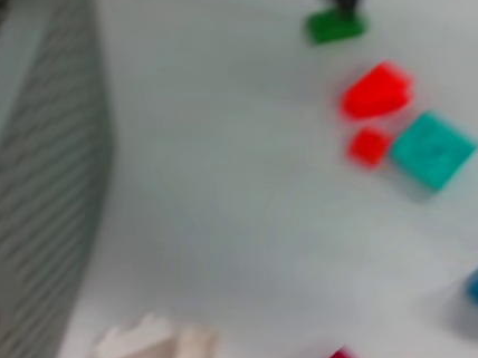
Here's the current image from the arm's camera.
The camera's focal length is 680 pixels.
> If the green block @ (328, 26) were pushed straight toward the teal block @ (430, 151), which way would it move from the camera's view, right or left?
Right.
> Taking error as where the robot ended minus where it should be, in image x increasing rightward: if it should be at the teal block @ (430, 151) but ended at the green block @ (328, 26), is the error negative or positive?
Negative.
